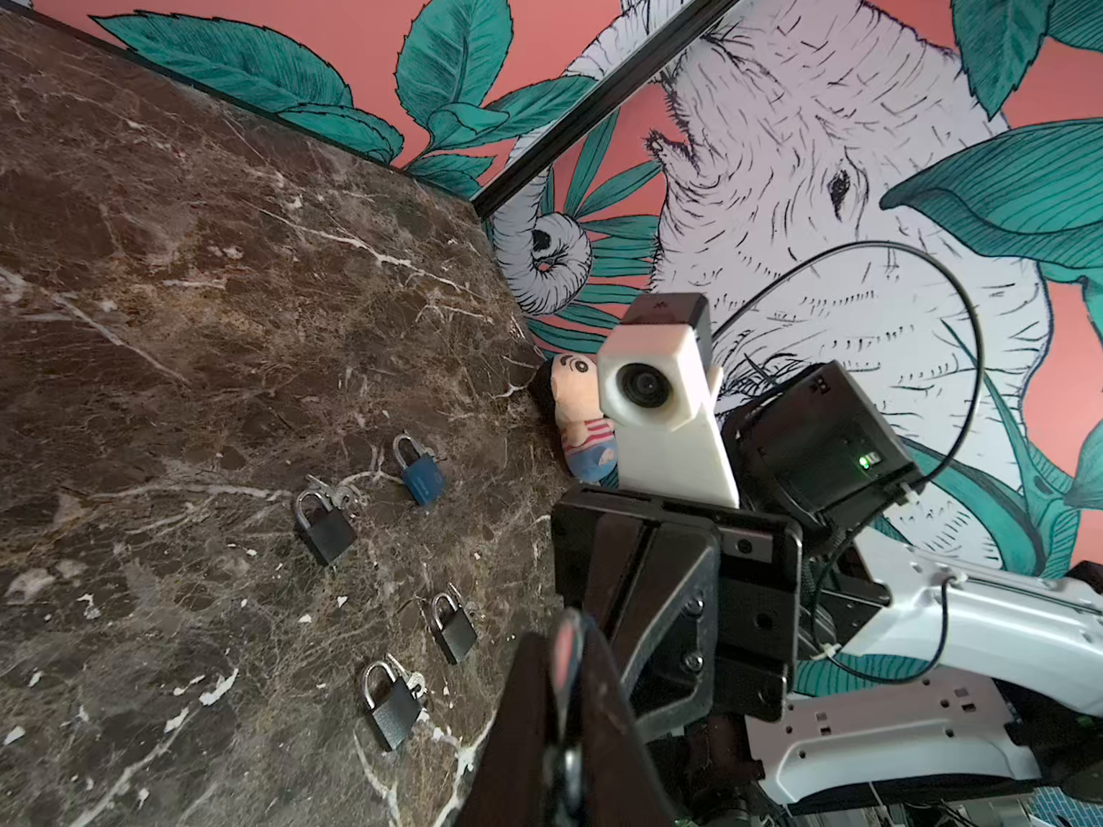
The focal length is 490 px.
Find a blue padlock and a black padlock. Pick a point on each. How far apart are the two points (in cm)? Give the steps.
Blue padlock: at (421, 474), depth ≈ 44.7 cm
Black padlock: at (455, 633), depth ≈ 40.2 cm
Offset in the image plane ≈ 12.2 cm
Depth offset = 44.7 - 40.2 = 4.5 cm
Total distance = √(offset in the image plane² + depth offset²) = √(12.2² + 4.5²) = 13.0 cm
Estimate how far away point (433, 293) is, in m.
0.619
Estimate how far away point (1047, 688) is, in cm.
28.8
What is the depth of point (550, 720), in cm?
7.4
